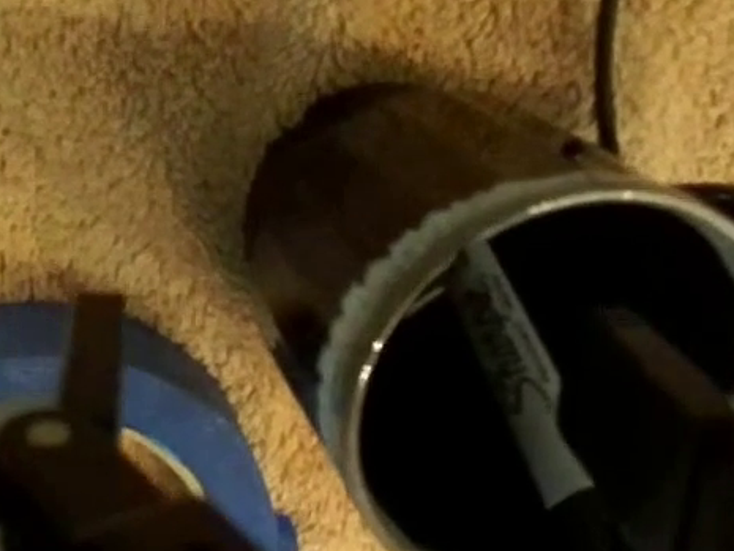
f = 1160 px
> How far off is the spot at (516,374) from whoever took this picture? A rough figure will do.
The image puts the spot at (516,374) at a depth of 0.22m.
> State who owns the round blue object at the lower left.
I can't tell who owns the blue object from this photo.
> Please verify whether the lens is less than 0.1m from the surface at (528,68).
No
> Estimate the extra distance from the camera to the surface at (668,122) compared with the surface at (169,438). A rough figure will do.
From the viewpoint, the surface at (668,122) is farther than the surface at (169,438) by approximately 0.04m.
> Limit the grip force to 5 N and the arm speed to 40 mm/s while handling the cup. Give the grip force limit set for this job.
5 N
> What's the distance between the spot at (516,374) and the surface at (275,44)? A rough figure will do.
The Euclidean distance from the spot at (516,374) to the surface at (275,44) measures 0.08m.
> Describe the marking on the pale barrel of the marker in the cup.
It has dark, script-like lettering running along its length.
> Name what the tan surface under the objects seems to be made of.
Soft, fuzzy carpet-like fabric
